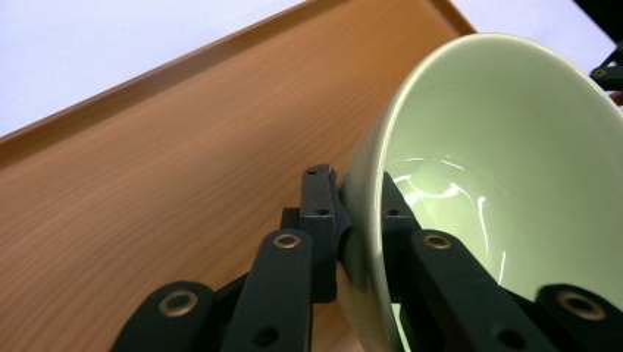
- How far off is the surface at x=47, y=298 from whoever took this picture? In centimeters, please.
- 13.6 cm.
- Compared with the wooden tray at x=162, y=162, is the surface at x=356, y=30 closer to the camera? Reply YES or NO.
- NO.
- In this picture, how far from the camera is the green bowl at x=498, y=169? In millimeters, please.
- 167 mm.
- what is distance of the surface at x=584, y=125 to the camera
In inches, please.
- 5.0 in.
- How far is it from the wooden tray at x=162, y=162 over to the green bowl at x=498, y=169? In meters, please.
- 0.177 m.
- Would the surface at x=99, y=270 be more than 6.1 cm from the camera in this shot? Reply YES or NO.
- YES.
